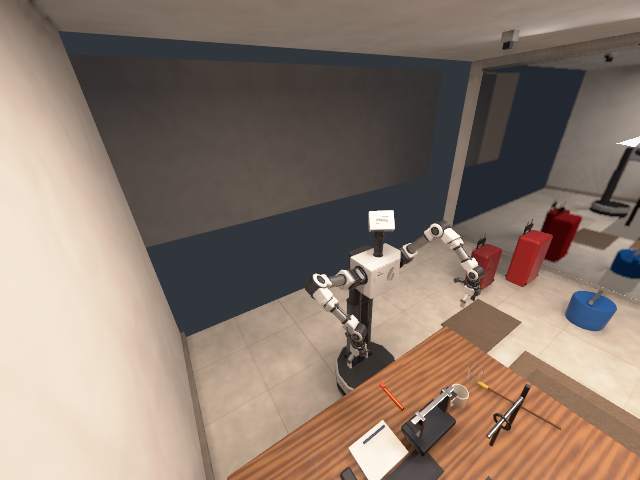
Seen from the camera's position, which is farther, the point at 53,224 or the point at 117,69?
the point at 117,69

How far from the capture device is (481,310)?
3129mm

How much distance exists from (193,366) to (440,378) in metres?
2.350

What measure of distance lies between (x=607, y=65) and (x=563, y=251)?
2.222 metres

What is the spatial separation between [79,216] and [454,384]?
6.579ft

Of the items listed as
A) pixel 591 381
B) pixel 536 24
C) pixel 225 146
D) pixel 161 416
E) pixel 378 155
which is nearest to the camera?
pixel 161 416

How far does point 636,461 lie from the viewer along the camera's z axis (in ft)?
3.957

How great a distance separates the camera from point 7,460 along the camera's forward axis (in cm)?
38.0

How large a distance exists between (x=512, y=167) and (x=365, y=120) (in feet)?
13.416

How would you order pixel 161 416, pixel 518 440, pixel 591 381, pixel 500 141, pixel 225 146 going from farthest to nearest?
1. pixel 225 146
2. pixel 500 141
3. pixel 591 381
4. pixel 518 440
5. pixel 161 416

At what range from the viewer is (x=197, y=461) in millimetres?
1658

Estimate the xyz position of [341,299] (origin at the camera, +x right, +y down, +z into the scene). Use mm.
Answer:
(291, 806, 3468)

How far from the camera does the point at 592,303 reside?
2703 millimetres

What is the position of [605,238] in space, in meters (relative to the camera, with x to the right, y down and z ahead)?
(3.550, -0.019, 3.184)

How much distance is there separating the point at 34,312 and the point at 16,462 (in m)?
0.282

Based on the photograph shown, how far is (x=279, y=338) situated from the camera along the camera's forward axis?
2.920 metres

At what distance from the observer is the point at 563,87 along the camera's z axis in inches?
123.19

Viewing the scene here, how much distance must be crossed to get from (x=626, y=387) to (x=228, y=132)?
254.30 inches

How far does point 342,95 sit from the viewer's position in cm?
626.9

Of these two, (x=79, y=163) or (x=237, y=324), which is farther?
(x=237, y=324)

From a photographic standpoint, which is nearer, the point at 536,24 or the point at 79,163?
the point at 79,163

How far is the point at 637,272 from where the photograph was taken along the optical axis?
119.49 inches

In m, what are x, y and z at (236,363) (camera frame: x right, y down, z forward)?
(-0.865, 1.280, 2.653)
